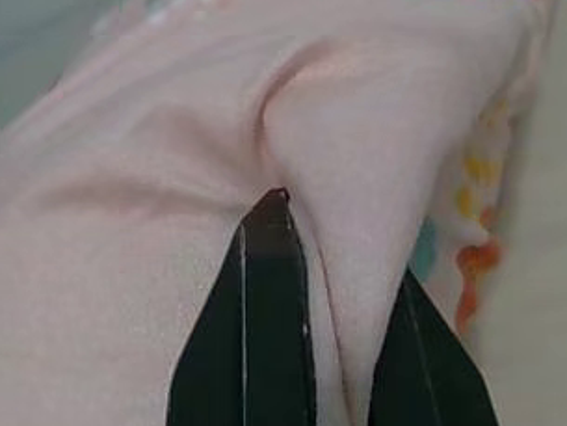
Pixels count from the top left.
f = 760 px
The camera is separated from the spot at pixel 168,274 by 12 cm.
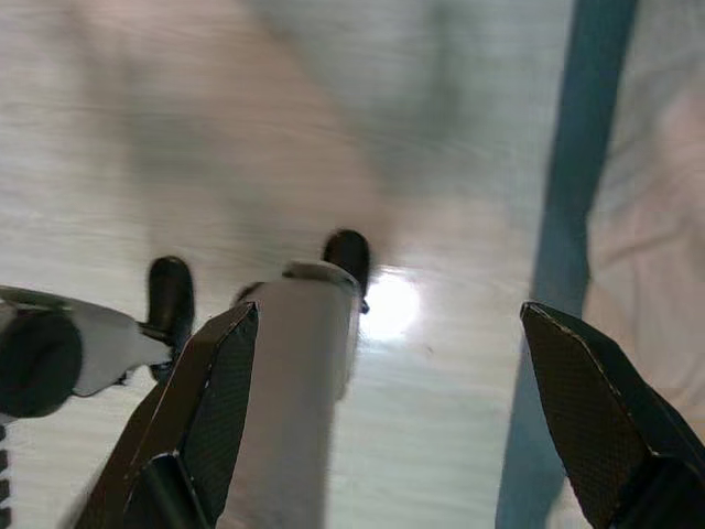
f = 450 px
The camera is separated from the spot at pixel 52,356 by 36 cm.
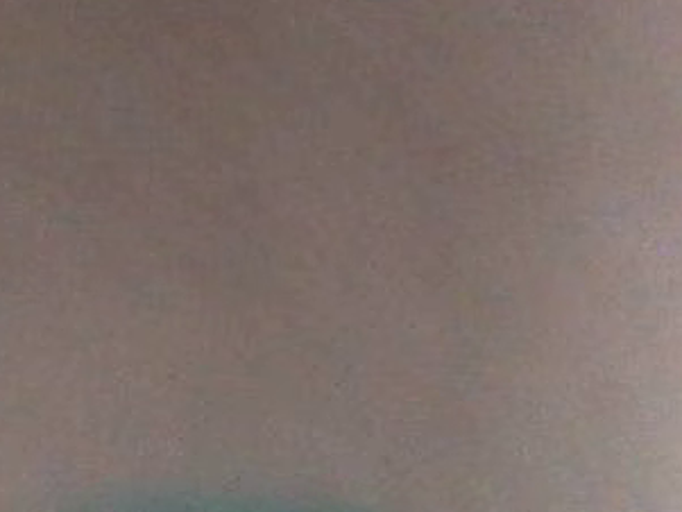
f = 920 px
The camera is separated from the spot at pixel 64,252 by 5 cm.
